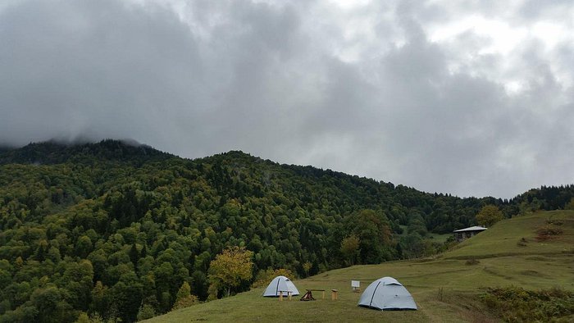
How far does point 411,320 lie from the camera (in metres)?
30.7

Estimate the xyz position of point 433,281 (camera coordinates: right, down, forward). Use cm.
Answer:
(2065, 1695, 5819)

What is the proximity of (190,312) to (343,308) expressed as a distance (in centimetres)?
1476

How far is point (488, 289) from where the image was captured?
45812 millimetres

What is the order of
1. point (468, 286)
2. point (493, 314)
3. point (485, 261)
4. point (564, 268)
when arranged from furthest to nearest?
point (485, 261) → point (564, 268) → point (468, 286) → point (493, 314)

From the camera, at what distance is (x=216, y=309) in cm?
3934

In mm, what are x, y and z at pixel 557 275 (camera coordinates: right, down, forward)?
(38593, 16339, 58906)

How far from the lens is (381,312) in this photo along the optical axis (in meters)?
33.6

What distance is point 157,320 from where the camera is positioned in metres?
36.9

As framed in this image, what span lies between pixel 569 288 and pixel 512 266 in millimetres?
19786

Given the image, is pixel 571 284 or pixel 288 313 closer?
pixel 288 313

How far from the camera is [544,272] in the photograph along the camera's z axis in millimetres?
60812

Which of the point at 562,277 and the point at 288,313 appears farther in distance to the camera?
the point at 562,277

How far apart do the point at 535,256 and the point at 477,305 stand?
46.6m

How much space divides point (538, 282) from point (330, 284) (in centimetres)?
2701

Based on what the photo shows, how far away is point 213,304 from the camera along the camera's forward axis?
45.0 m

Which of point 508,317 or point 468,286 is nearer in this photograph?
point 508,317

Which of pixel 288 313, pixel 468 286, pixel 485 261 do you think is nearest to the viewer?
pixel 288 313

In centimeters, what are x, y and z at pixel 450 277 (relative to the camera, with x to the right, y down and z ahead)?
(2401, 1703, 6053)

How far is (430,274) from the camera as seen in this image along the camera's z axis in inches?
2618

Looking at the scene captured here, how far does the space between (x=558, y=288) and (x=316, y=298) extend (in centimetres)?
2651

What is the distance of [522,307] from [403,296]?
1424 cm

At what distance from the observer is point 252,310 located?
35.9 m
